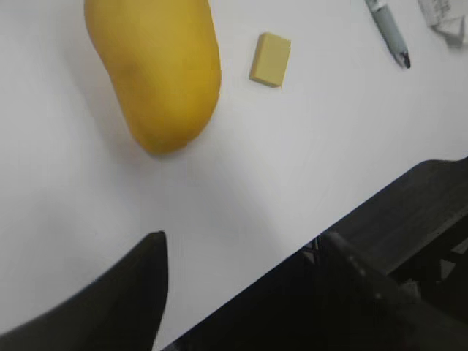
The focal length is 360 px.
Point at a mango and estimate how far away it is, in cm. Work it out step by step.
Pixel: (155, 73)
Endpoints: (111, 80), (219, 56)
Apparent size = sqrt((219 - 111)^2 + (80 - 56)^2) = 111 px
Real size ≈ 5.8 cm
Distance = focal length * real size / apparent size = 360 * 5.8 / 111 = 18.8 cm
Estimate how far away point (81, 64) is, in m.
0.207
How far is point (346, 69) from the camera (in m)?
0.275
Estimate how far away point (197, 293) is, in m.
0.240
